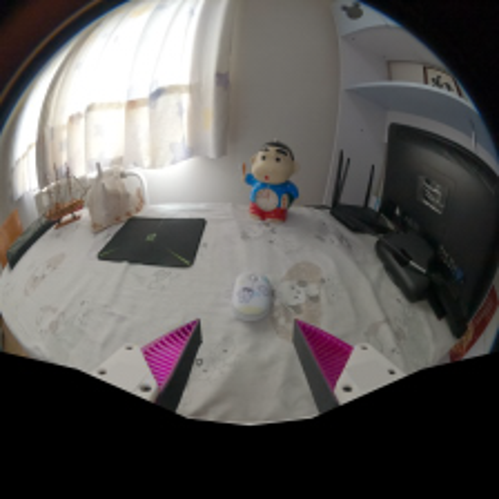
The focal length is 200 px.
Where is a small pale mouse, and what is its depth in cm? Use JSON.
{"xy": [252, 295], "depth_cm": 29.6}
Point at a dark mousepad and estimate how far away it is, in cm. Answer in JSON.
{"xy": [145, 241], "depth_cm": 42.6}
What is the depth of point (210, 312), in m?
0.289
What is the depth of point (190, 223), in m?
0.509
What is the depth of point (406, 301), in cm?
31.6
